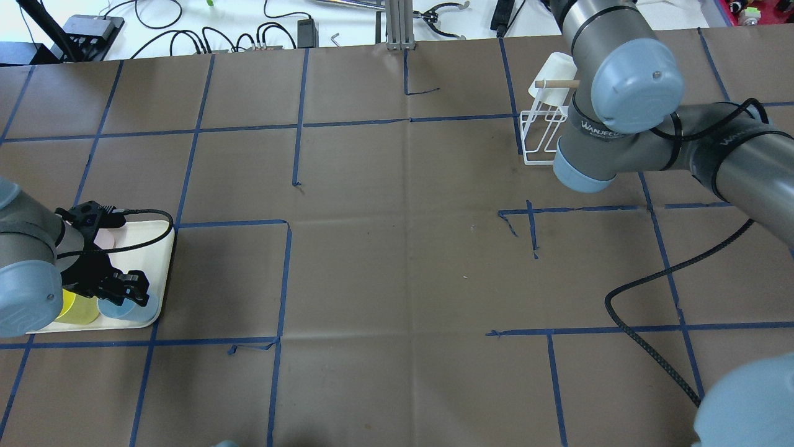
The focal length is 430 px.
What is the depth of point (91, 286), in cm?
63.4
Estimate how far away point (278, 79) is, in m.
1.05
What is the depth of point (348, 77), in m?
1.04
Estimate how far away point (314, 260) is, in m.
0.86
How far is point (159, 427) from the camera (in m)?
0.74
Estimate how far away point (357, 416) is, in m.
0.74
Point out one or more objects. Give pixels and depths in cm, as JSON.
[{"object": "black power adapter", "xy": [307, 33], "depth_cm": 120.0}, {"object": "aluminium frame post", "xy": [399, 17], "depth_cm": 98.1}]
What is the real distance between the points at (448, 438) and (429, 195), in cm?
45.4
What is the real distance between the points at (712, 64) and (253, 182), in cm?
107.5
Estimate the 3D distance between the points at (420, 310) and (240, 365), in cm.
33.9
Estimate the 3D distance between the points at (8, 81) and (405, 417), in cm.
127.9
